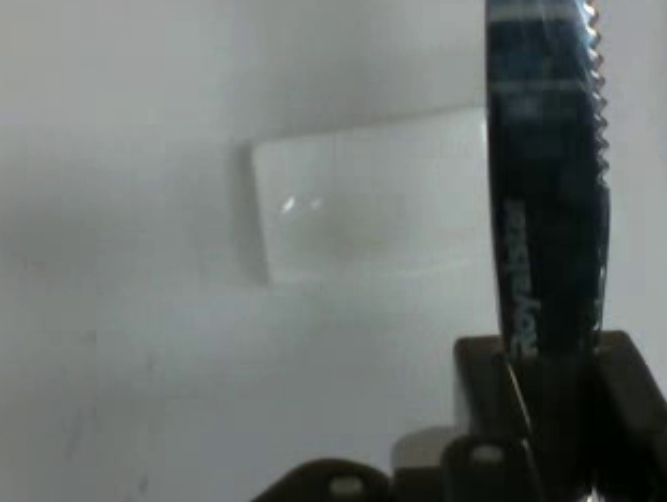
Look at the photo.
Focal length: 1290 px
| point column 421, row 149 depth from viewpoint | 26.7 centimeters. |
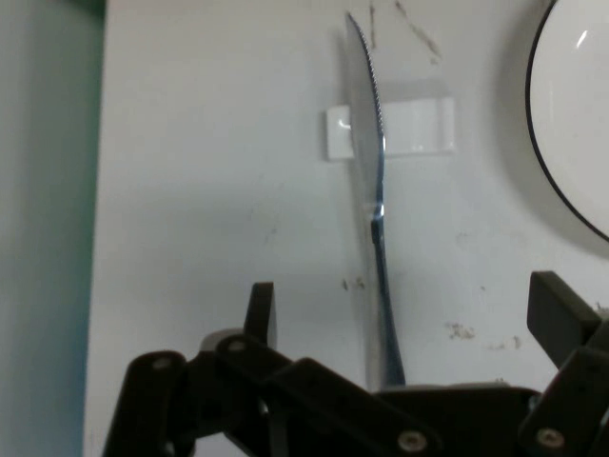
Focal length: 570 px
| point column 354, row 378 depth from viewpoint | 34.9 centimeters. |
